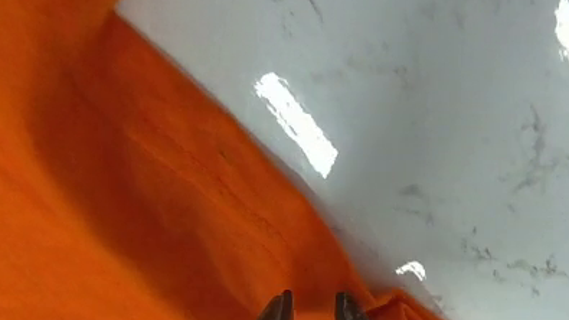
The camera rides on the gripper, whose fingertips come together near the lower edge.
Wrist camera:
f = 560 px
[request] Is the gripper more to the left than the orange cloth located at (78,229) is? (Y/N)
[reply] N.
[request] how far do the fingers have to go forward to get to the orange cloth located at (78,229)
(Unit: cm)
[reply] 2.5 cm along the approach axis.
